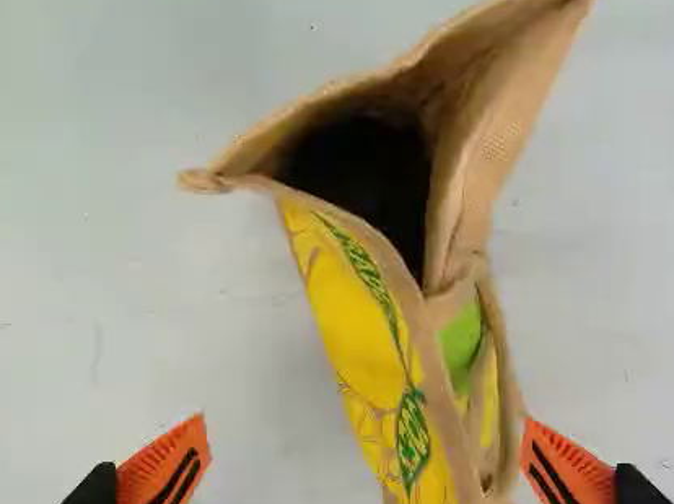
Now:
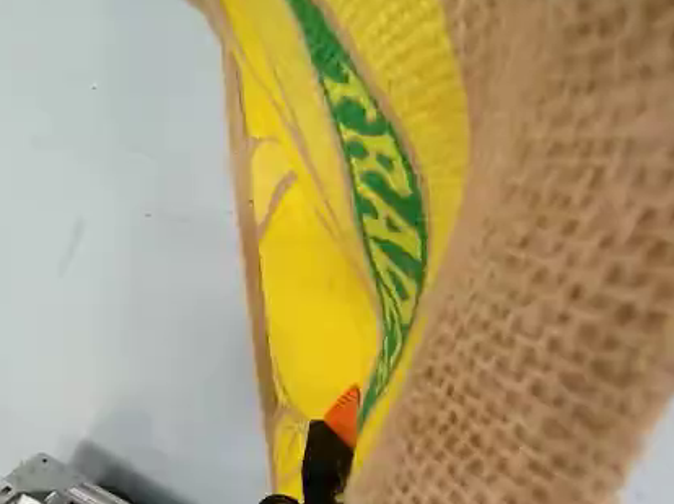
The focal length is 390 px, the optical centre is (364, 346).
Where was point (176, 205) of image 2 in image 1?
[174, 298]
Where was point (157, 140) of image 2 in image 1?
[146, 248]
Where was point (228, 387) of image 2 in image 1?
[252, 445]
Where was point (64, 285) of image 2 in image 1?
[95, 386]
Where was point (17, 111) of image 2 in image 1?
[27, 251]
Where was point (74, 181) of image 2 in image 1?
[86, 297]
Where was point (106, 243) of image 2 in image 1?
[123, 343]
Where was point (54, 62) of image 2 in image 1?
[49, 204]
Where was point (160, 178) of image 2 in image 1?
[156, 278]
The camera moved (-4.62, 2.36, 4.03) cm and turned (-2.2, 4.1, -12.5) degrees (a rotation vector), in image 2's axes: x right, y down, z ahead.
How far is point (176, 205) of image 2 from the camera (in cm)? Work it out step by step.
In image 1: (174, 298)
Lens distortion: small
Without the rotation = (174, 298) rotated by (2.2, -4.1, 12.5) degrees = (154, 236)
Shift in y = 236 - 205 = 31 px
Pixels from centre = 236 - 346 = -110 px
Depth = (focal length * move down - pixels from centre * move ahead) / shift = (390 * 2.36 - (-110) * 4.03) / 31 = (920.4 - (-443.3)) / 31 = 1363.7 / 31 = 44.0 cm
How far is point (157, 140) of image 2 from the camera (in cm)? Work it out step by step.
In image 1: (146, 248)
Lens distortion: small
Without the rotation = (146, 248) rotated by (2.2, -4.1, 12.5) degrees = (135, 177)
Shift in y = 177 - 140 = 37 px
Pixels from centre = 177 - 346 = -169 px
Depth = (focal length * move down - pixels from centre * move ahead) / shift = (390 * 2.36 - (-169) * 4.03) / 37 = (920.4 - (-681.07)) / 37 = 1601.47 / 37 = 43.3 cm
